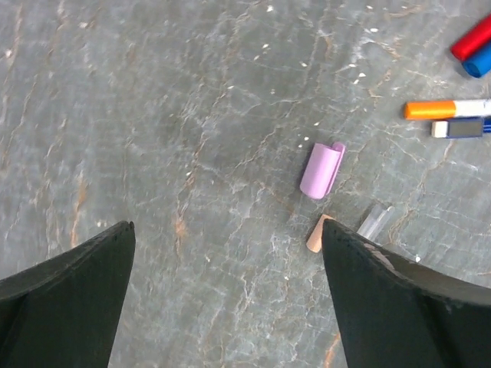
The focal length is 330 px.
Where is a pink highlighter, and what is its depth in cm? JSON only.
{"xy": [327, 156], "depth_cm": 24.1}
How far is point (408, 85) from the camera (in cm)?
23.9
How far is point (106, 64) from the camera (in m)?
0.279
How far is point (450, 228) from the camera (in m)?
0.255
